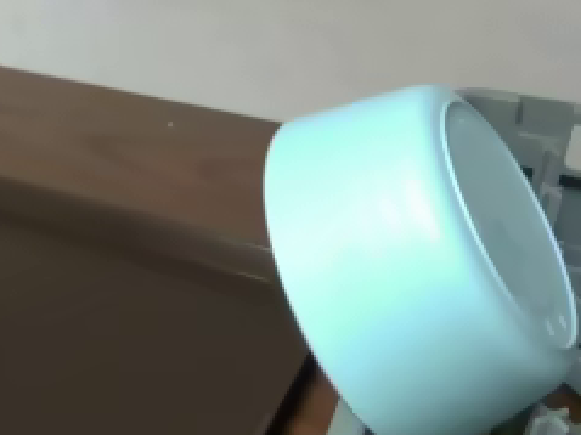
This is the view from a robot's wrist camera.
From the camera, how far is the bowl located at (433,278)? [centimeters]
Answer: Roughly 20.1 cm from the viewpoint.
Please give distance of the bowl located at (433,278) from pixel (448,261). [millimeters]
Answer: About 6 mm.
